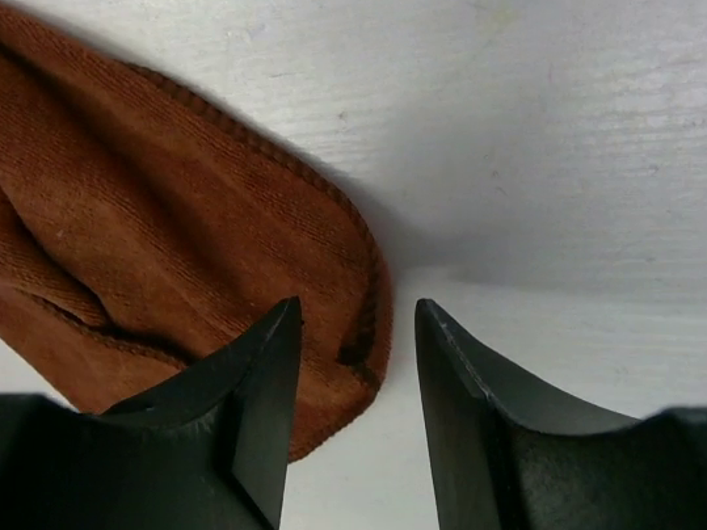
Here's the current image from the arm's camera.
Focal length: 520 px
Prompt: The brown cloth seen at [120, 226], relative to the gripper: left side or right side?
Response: left

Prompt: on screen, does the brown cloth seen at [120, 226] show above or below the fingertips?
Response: above

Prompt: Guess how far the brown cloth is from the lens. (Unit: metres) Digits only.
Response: 0.163

